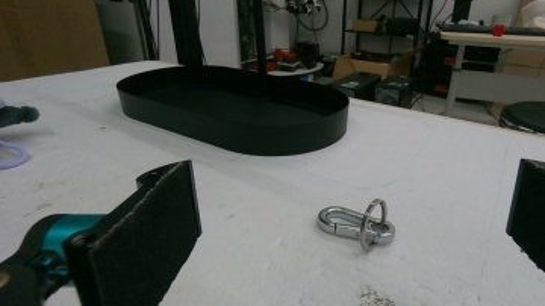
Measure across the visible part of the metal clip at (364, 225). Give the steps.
Actual span ≈ 3.8 cm
Edges: (327, 232), (388, 222)
Apparent span = √((388 - 327)² + (232 - 222)²) = 62 px
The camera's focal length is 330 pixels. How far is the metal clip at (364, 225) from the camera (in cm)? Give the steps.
Depth = focal length × actual span / apparent span = 330 × 3.8 / 62 = 20.2 cm
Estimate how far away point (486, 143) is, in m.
0.327
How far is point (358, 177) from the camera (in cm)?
26.2
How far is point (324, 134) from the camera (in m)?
0.304
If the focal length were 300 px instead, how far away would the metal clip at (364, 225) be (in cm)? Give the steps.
Depth = focal length × actual span / apparent span = 300 × 3.8 / 62 = 18.4 cm
